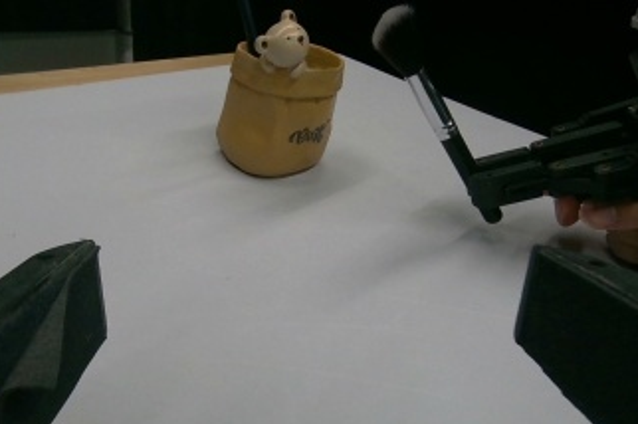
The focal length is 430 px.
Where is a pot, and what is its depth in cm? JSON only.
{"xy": [278, 109], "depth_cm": 27.9}
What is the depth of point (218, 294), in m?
0.214
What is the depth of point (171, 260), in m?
0.228
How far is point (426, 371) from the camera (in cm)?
19.6
